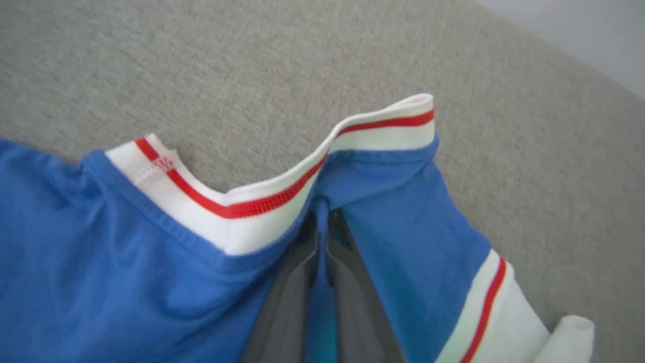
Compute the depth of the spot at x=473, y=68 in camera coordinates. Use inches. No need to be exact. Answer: The spot at x=473, y=68 sits about 7 in away.
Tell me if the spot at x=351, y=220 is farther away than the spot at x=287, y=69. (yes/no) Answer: no
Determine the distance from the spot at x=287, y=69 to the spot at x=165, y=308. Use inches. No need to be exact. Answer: Best guess: 5 in.
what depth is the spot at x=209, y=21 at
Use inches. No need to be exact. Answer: The spot at x=209, y=21 sits about 6 in away.
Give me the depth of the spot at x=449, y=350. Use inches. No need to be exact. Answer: It's 4 in away.
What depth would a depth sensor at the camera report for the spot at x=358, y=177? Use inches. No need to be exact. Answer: 4 in, roughly.
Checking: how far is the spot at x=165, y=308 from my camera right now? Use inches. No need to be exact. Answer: Somewhere near 4 in.
